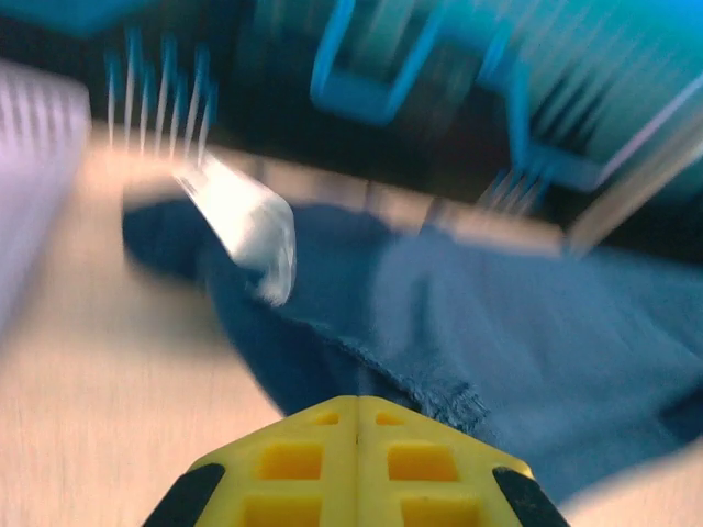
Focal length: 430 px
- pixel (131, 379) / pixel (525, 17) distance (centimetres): 61.5
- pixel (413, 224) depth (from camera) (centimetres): 71.8
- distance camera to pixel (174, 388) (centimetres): 38.0
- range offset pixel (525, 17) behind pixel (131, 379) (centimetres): 17.5
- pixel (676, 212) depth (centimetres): 76.7
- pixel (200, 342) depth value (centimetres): 42.0
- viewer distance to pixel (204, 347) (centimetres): 41.9
